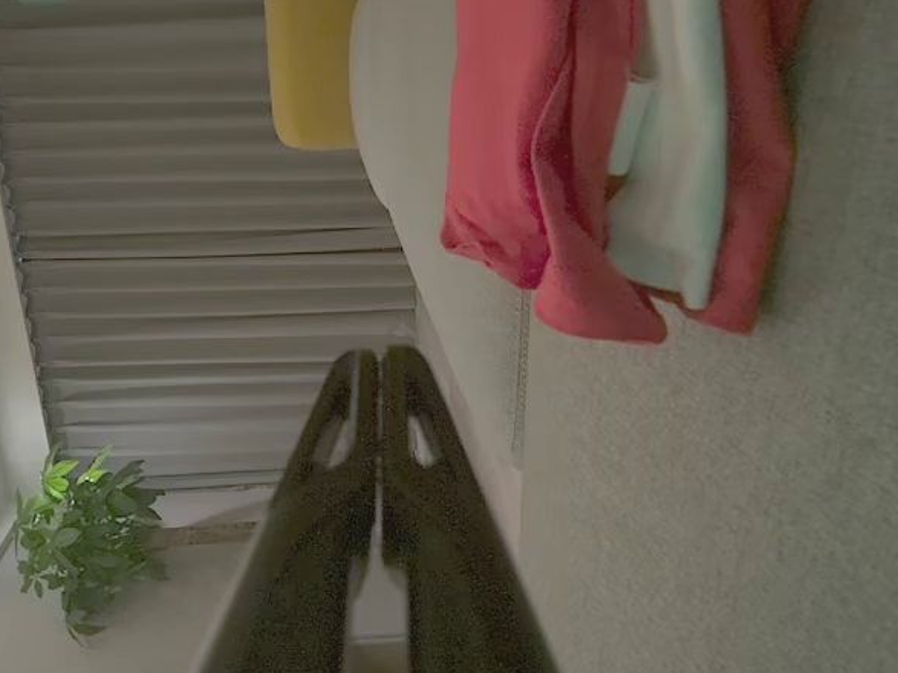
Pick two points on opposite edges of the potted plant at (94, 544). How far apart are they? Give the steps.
Real size ≈ 56.8 cm
Opposite edges: (17, 552), (148, 540)
Apparent size = √((148 - 17)² + (552 - 540)²) = 132 px
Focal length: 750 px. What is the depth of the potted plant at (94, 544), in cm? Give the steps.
Distance = focal length · real size / apparent size = 750 · 56.8 / 132 = 322.7 cm
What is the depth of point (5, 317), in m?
3.745
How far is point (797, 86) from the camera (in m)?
0.167
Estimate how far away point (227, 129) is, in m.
3.615
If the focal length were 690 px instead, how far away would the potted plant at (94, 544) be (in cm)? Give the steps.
Distance = focal length · real size / apparent size = 690 · 56.8 / 132 = 296.9 cm
